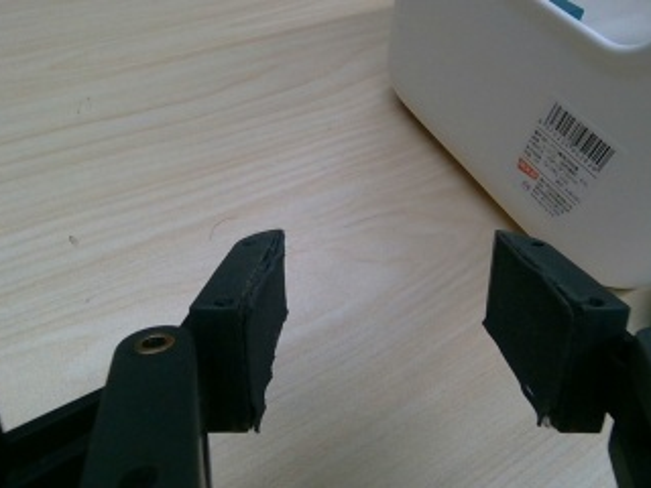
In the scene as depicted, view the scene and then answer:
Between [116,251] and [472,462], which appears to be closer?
[472,462]

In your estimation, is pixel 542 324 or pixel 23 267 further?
pixel 23 267

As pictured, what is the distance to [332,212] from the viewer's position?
0.620 feet

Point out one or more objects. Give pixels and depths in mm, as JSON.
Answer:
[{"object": "bare table", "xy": [104, 131], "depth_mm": 213}]

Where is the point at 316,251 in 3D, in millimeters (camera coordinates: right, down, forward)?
(-3, 3, 178)

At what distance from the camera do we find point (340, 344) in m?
0.156

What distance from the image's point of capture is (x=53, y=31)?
257 millimetres

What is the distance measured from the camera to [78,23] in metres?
0.263

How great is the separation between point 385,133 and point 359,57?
0.064m

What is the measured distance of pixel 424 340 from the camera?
0.157 meters

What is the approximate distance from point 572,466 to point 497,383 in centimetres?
3.3

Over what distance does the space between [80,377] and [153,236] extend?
0.057m

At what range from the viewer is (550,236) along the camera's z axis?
0.529ft

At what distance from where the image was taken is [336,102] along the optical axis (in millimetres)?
230

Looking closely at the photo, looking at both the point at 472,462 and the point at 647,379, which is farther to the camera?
the point at 472,462

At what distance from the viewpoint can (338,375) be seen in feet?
0.490

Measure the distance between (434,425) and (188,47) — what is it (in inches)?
9.15

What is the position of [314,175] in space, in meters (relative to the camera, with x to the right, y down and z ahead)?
(-0.005, -0.031, 0.201)
